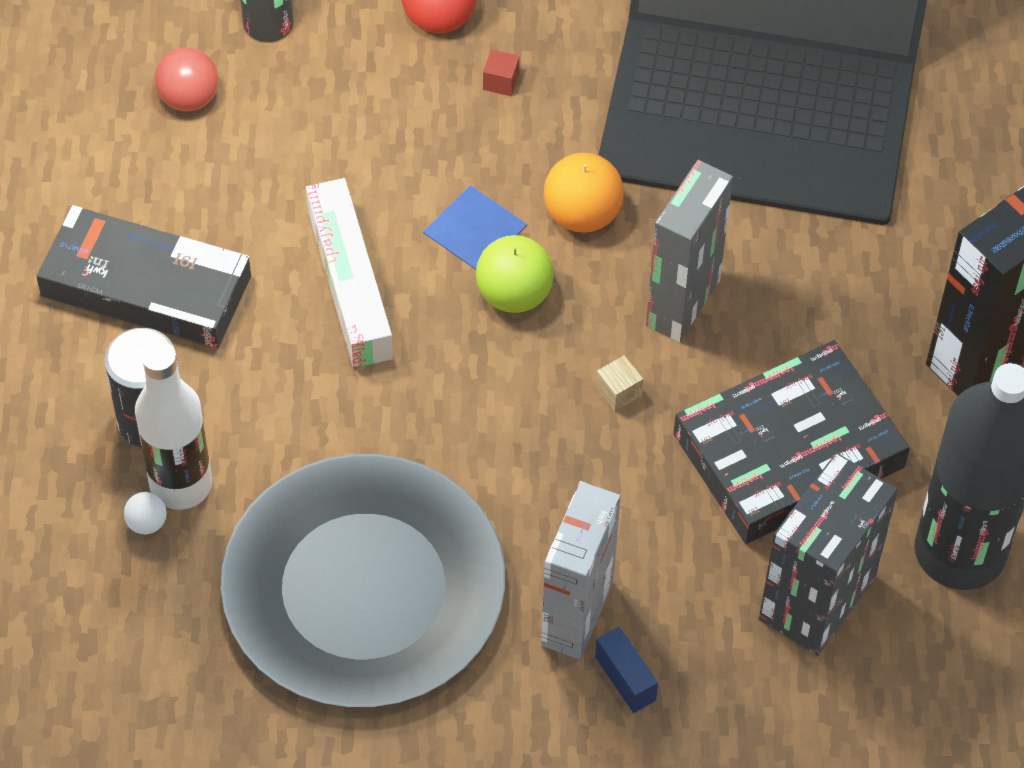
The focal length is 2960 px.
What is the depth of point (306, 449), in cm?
284.6
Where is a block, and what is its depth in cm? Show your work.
Position in the image: (626, 669)
Endpoints: (603, 635), (649, 703)
Size in pixels = sqrt((649 - 603)^2 + (703 - 635)^2) = 82 px
Actual size ≈ 7.4 cm
Distance from the camera = focal length * actual size / size in pixels = 2960 * 7.4 / 82 = 267.1 cm
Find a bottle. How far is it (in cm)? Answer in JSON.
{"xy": [976, 485], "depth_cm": 260.9}
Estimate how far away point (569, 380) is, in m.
2.89
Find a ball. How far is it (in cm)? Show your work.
Position in the image: (186, 79)
Endpoints: (155, 79), (218, 79)
Size in pixels = 218 - 155 = 63 px
Actual size ≈ 6.4 cm
Distance from the camera = focal length * actual size / size in pixels = 2960 * 6.4 / 63 = 300.7 cm
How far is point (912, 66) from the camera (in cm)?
307.6
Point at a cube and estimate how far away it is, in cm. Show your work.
Position in the image: (501, 72)
Endpoints: (496, 92), (505, 52)
Size in pixels = sqrt((505 - 496)^2 + (92 - 52)^2) = 41 px
Actual size ≈ 4.3 cm
Distance from the camera = focal length * actual size / size in pixels = 2960 * 4.3 / 41 = 310.4 cm
